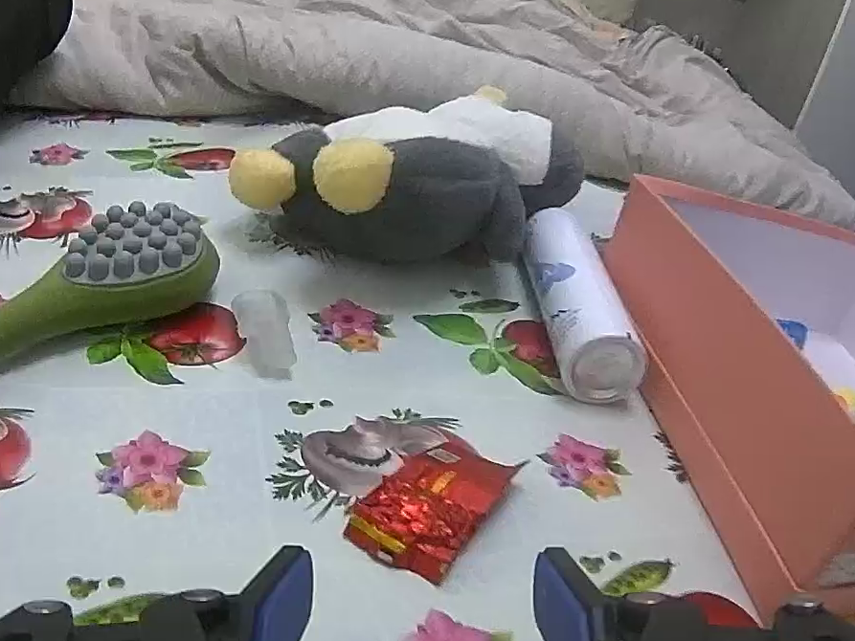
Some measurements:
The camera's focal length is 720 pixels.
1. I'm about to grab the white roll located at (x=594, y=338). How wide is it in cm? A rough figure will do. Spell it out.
six centimetres
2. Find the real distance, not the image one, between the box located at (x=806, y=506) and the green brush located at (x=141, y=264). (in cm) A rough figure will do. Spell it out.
forty-one centimetres
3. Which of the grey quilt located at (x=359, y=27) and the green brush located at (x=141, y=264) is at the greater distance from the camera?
the grey quilt
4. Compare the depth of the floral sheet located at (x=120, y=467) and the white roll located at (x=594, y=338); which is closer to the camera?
the floral sheet
